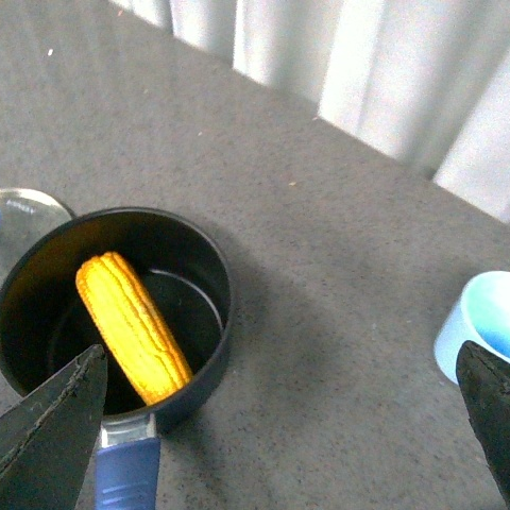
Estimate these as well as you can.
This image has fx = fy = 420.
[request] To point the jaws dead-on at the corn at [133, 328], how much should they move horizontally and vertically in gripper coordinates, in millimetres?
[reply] Shift 95 mm left and 139 mm down.
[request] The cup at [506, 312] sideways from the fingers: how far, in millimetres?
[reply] Estimate: 198 mm right.
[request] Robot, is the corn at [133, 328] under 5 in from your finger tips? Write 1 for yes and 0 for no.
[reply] 0
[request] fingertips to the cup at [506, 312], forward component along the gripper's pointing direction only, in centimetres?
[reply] The cup at [506, 312]: 19.3 cm.
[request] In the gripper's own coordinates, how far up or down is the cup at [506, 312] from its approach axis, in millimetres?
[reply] Shift 134 mm down.
